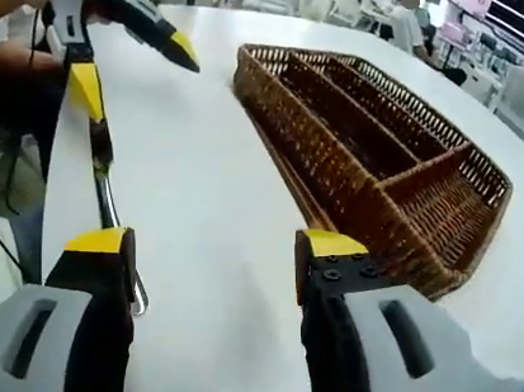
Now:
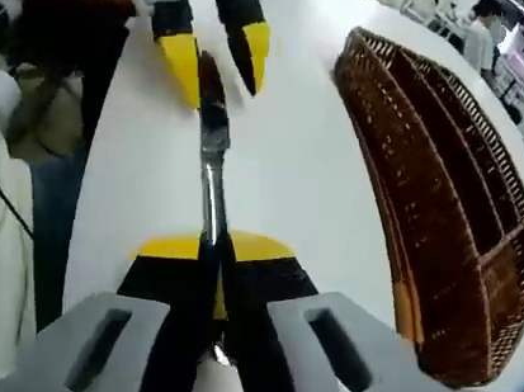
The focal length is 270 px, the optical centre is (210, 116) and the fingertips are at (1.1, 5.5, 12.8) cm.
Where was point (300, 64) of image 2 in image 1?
[201, 86]
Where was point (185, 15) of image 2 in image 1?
[88, 52]
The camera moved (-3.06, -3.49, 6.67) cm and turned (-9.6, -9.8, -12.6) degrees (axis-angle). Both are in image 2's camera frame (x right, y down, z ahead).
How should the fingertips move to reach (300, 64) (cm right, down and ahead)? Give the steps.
In image 1: (201, 86)
Lens distortion: too large to triangulate
Estimated depth ≈ 28.6 cm
Right of the camera ≈ 10.0 cm
Down from the camera ≈ -5.9 cm
Offset = (right, down, depth) - fingertips = (10.0, -5.9, 28.6) - (1.1, 5.5, 12.8) = (8.9, -11.4, 15.8) cm
Would the fingertips close on that exact spot? no
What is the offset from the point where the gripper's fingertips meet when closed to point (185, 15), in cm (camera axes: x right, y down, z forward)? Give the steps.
In image 1: (88, 52)
Lens distortion: too large to triangulate
Estimated depth ≈ 15.9 cm
Right of the camera ≈ -1.5 cm
Down from the camera ≈ -6.3 cm
Offset = (right, down, depth) - fingertips = (-1.5, -6.3, 15.9) - (1.1, 5.5, 12.8) = (-2.6, -11.8, 3.1) cm
Would the fingertips close on that exact spot? no
